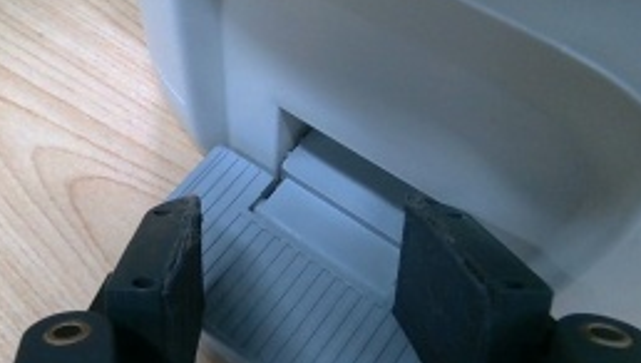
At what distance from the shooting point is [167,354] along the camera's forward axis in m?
0.068

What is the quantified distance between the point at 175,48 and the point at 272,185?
0.110ft

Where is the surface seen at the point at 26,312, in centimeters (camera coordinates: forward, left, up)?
(10.9, 6.4, -2.8)

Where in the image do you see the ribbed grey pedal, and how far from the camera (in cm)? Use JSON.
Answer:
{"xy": [304, 307], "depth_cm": 9.9}

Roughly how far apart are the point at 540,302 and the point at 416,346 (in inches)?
1.06

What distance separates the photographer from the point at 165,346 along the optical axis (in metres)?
0.068

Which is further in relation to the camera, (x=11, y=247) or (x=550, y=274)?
(x=11, y=247)

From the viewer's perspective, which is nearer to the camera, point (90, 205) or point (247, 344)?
point (247, 344)

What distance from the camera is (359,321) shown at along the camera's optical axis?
98mm

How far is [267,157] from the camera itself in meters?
0.111

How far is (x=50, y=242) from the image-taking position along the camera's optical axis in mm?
119

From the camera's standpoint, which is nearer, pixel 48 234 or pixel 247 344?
pixel 247 344

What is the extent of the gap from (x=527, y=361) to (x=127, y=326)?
0.053 metres

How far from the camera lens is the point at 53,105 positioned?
0.465 ft

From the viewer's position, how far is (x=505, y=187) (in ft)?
0.272

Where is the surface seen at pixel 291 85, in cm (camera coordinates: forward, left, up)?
(9.5, 0.5, 1.6)

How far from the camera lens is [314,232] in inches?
4.19

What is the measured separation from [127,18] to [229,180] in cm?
8.2
